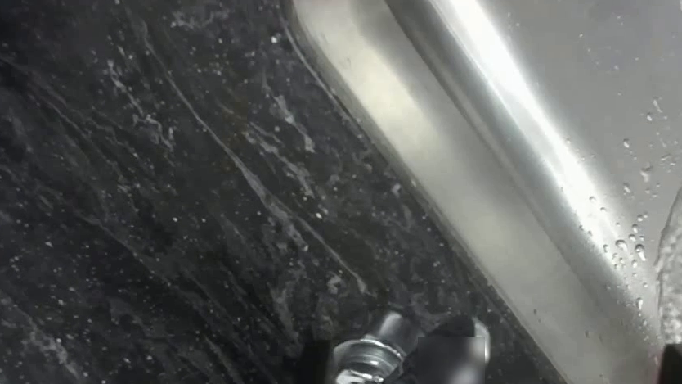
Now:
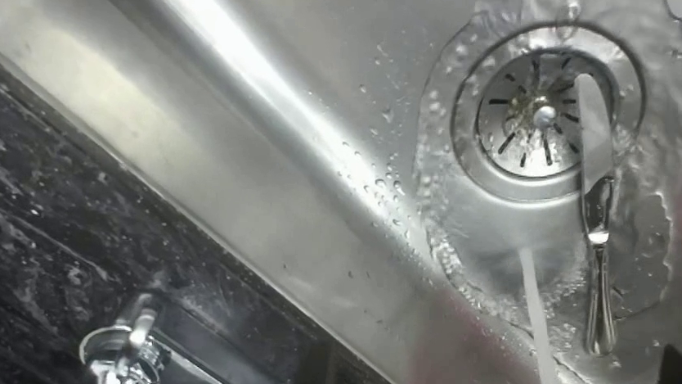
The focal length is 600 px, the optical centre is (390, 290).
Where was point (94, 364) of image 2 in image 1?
[343, 374]
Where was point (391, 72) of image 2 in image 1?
[661, 129]
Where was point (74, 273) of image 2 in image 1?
[335, 281]
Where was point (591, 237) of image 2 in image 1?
out of view
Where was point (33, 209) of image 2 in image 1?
[319, 212]
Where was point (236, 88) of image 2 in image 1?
[500, 127]
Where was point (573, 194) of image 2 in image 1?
out of view
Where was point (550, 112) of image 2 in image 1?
out of view
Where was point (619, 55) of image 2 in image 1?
out of view
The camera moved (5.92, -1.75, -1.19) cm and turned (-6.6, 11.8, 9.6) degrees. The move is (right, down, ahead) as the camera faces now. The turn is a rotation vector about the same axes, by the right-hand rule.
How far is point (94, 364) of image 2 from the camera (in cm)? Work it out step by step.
Same point in image 1: (343, 374)
Lens distortion: small
With the camera's turn undone = (343, 374) rotated by (6.6, -11.8, -9.6) degrees = (226, 324)
Shift in x = 226 - 94 = 132 px
Pixels from centre = 226 - 390 = -164 px
Depth = (focal length * move right - pixels from centre * move ahead) / shift = (600 * 5.92 - (-164) * (-1.19)) / 132 = (3552 - 195.16) / 132 = 3356.84 / 132 = 25.4 cm
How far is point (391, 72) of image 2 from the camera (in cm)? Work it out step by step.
Same point in image 1: (661, 129)
Lens distortion: small
With the camera's turn undone = (661, 129) rotated by (6.6, -11.8, -9.6) degrees = (497, 33)
Shift in x = 497 - 391 = 106 px
Pixels from centre = 497 - 390 = 107 px
Depth = (focal length * move right - pixels from centre * move ahead) / shift = (600 * 5.92 - 107 * (-1.19)) / 106 = (3552 - (-127.33)) / 106 = 3679.33 / 106 = 34.7 cm
